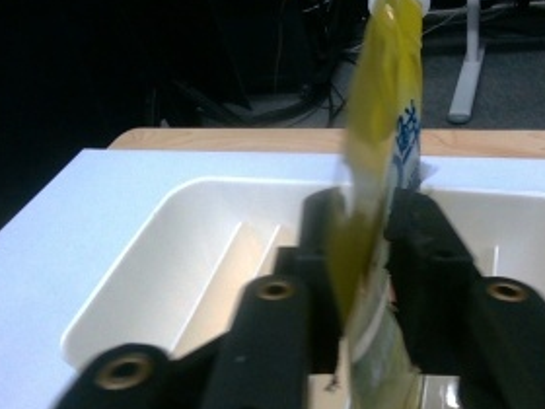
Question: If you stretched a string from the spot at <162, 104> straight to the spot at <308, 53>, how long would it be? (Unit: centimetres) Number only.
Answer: 60.2

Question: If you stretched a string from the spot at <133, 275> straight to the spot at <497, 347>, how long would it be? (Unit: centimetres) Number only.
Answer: 22.2

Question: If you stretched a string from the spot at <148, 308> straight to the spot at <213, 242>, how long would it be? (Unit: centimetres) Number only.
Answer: 5.9

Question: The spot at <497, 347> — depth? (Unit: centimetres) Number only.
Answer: 5.7

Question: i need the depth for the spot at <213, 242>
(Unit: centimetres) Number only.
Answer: 29.0

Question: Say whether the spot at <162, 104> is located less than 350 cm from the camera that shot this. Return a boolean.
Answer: True

